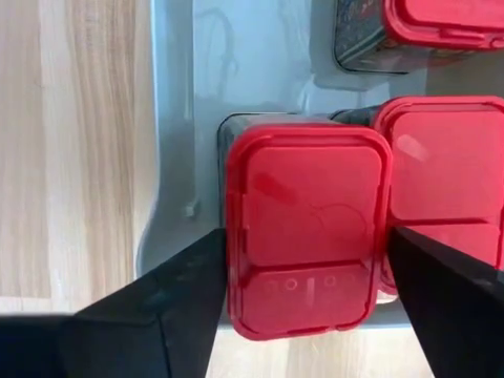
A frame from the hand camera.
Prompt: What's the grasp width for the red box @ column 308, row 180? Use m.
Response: Close to 0.049 meters.

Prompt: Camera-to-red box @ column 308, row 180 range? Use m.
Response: About 0.096 meters from the camera.

